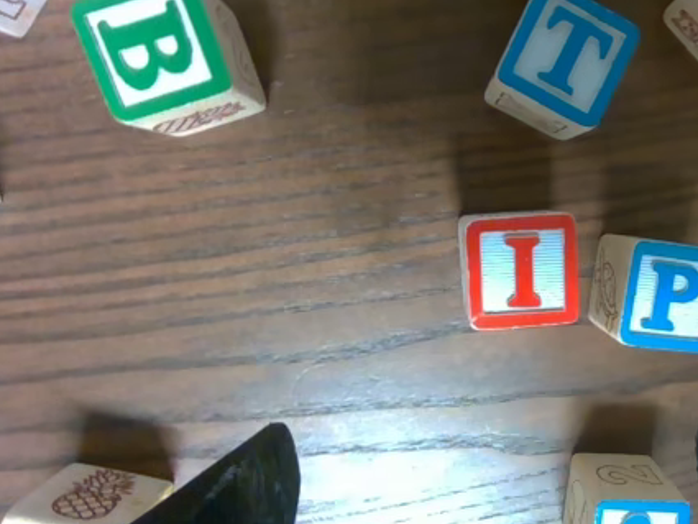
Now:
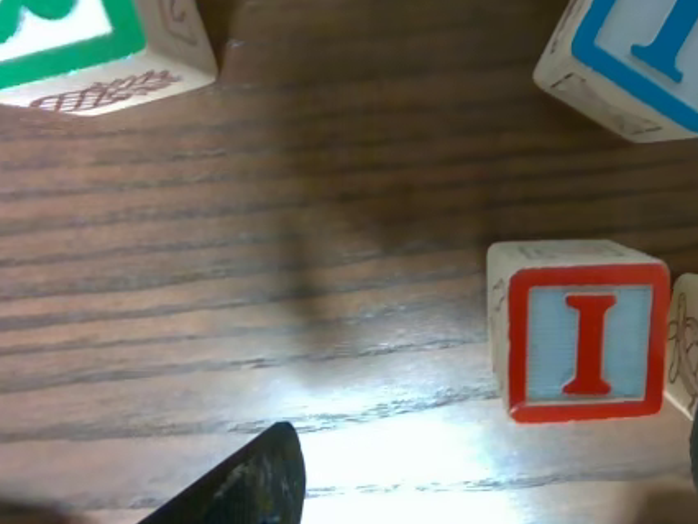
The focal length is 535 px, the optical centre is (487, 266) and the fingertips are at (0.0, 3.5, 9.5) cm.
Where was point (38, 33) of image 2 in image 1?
[168, 82]
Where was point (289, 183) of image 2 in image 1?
[316, 177]
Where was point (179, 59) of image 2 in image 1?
[247, 95]
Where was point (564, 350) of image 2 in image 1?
[506, 275]
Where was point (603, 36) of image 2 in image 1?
[518, 67]
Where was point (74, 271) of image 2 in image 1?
[169, 246]
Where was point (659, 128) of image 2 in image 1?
[566, 127]
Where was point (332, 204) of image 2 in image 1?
[346, 191]
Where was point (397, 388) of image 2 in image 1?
[396, 326]
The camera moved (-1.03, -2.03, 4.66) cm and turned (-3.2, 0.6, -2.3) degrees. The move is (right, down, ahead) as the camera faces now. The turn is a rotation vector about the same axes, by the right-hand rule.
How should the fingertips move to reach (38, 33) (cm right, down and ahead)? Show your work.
In image 1: (168, 82)
Lens distortion: small
Corrected for the turn = (168, 82) rotated by (3.2, -0.6, 2.3) degrees = (162, 33)
Parallax in x = 162 - 38 = 124 px
Pixels from centre = 162 - 487 = -325 px
Depth = (focal length * move right - pixels from centre * move ahead) / parallax = (535 * (-1.03) - (-325) * 4.66) / 124 = (-551.05 - (-1514.5)) / 124 = 963.45 / 124 = 7.8 cm
Right of the camera = (x - centre x) * depth / focal length = (38 - 487) * 7.8 / 535 = -6.5 cm
Down from the camera = (y - centre y) * depth / focal length = (33 - 266) * 7.8 / 535 = -3.4 cm
Offset = (right, down, depth) - fingertips = (-6.5, -3.4, 7.8) - (0.0, 3.5, 9.5) = (-6.5, -6.9, -1.7) cm
Is that point where the fingertips would close? no
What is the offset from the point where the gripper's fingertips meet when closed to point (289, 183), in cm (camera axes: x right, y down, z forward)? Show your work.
In image 1: (316, 177)
Lens distortion: small
Corrected for the turn = (316, 177) rotated by (3.2, -0.6, 2.3) degrees = (312, 139)
Parallax in y = 139 - 183 = -44 px
Pixels from centre = 139 - 266 = -127 px
Depth = (focal length * move down - pixels from centre * move ahead) / parallax = (535 * (-2.03) - (-127) * 4.66) / (-44) = (-1086.05 - (-591.82)) / (-44) = -494.23 / (-44) = 11.2 cm
Right of the camera = (x - centre x) * depth / focal length = (289 - 487) * 11.2 / 535 = -4.1 cm
Down from the camera = (y - centre y) * depth / focal length = (183 - 266) * 11.2 / 535 = -1.7 cm
Offset = (right, down, depth) - fingertips = (-4.1, -1.7, 11.2) - (0.0, 3.5, 9.5) = (-4.1, -5.2, 1.7) cm
Is that point where the fingertips would close? no
